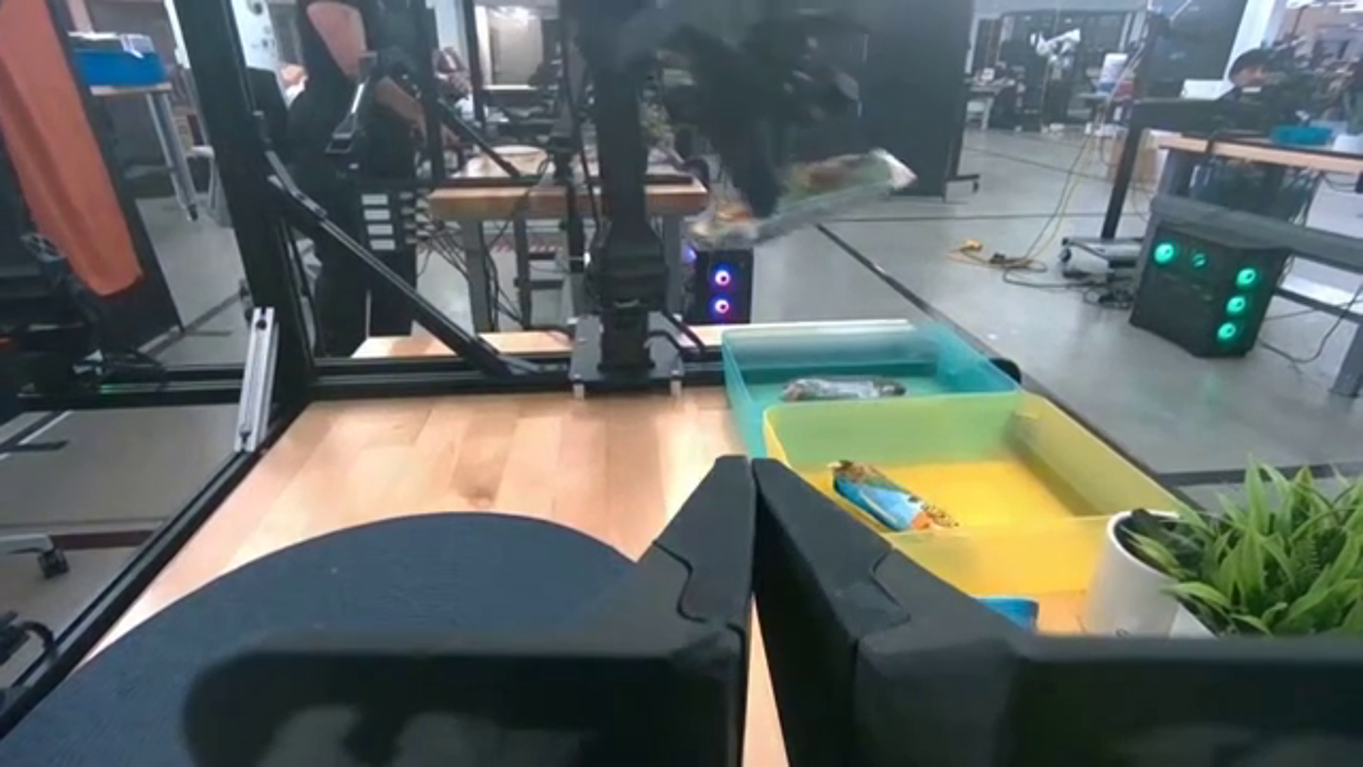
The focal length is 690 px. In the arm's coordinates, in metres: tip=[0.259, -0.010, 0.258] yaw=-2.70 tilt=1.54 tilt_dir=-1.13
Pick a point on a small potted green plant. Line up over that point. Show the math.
Small potted green plant: pixel (1261, 561)
Going straight down, the gripper lands: below the image
Error right in the image ≈ 0.263 m
Error up in the image ≈ 0.170 m
Image right, in the arm's axes = (cos(yaw), sin(yaw)) = (cos(-2.70), sin(-2.70)) = (-0.904, -0.427)
Image up, in the arm's axes = (-sin(yaw), cos(yaw)) = (0.427, -0.904)
Move = error right × image right + error up × image up = 0.263 × (-0.904, -0.427) + 0.170 × (0.427, -0.904) = (-0.165, -0.266) m
Goal = tip + move = (0.259, -0.010) + (-0.165, -0.266) = (0.094, -0.276) m
Distance to move = √((-0.165)² + (-0.266)²) = 0.313 m
Lined up to begin with (within 0.02 m)? 0.313 ≥ 0.02, so no
